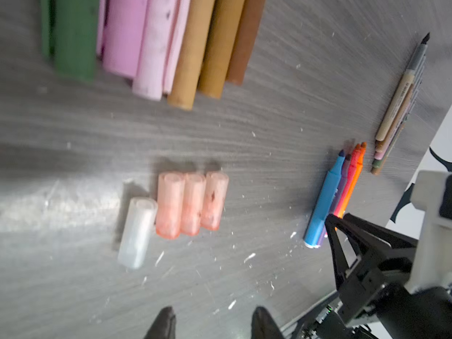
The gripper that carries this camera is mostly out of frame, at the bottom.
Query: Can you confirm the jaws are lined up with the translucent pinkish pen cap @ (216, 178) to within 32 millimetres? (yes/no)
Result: yes
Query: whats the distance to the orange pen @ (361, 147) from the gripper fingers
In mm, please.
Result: 288
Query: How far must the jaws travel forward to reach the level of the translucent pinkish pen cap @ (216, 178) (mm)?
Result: 81
